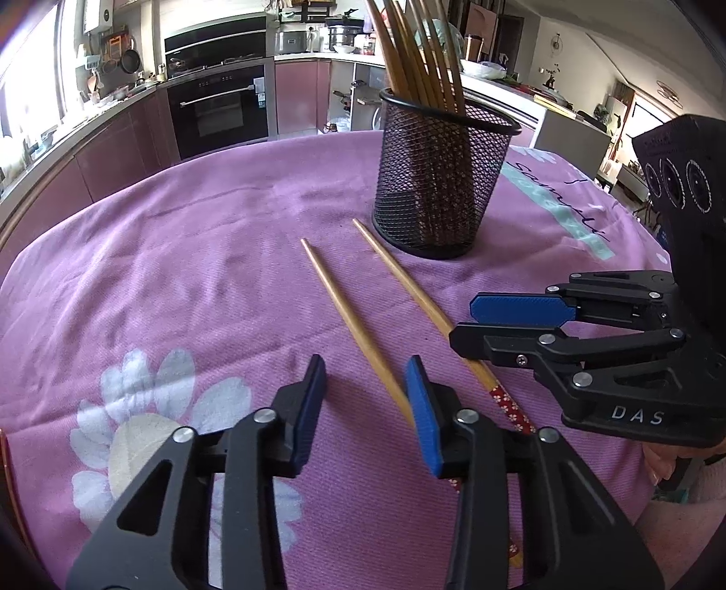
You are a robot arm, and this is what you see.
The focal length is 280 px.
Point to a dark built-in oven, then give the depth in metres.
[218, 107], 1.534 m
